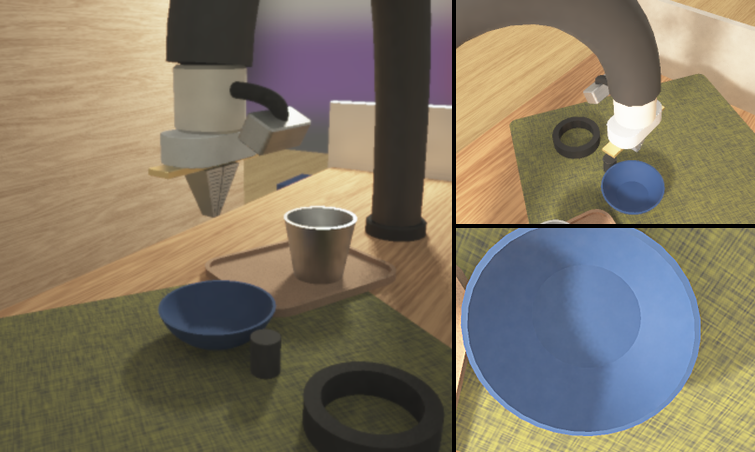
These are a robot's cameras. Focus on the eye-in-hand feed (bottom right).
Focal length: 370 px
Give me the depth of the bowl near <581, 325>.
21.4 centimeters
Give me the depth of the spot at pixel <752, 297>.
20.9 centimeters
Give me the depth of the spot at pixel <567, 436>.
25.0 centimeters
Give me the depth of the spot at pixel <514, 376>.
20.9 centimeters
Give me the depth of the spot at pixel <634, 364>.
21.8 centimeters
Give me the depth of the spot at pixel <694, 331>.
18.1 centimeters
